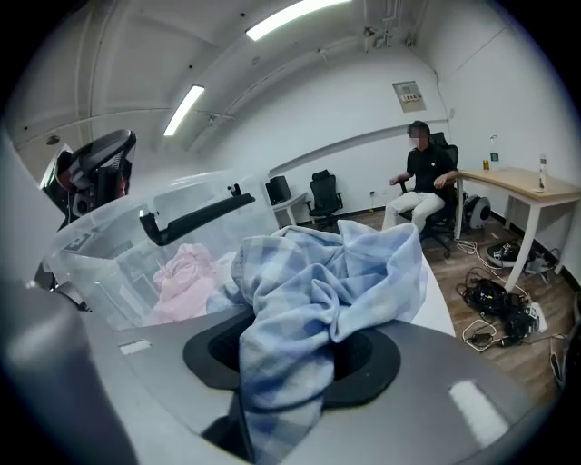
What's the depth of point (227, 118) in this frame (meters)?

Around 2.410 meters.

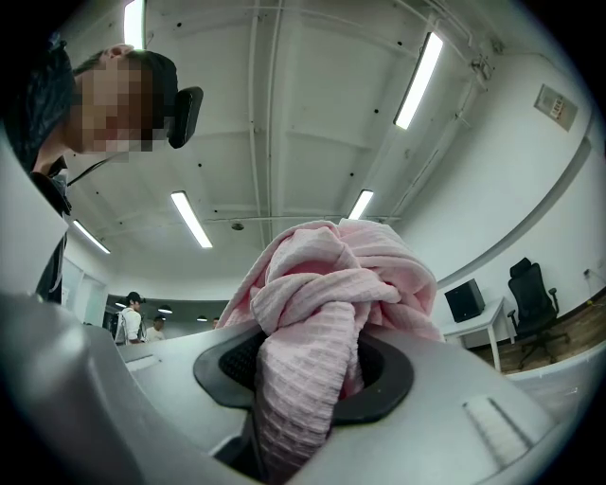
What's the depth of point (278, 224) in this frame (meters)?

Around 3.015 meters.

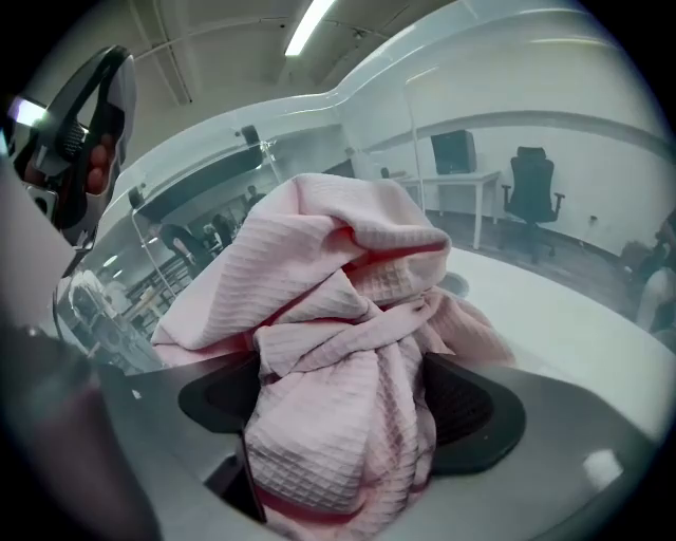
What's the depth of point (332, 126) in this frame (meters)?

Around 2.591 meters.

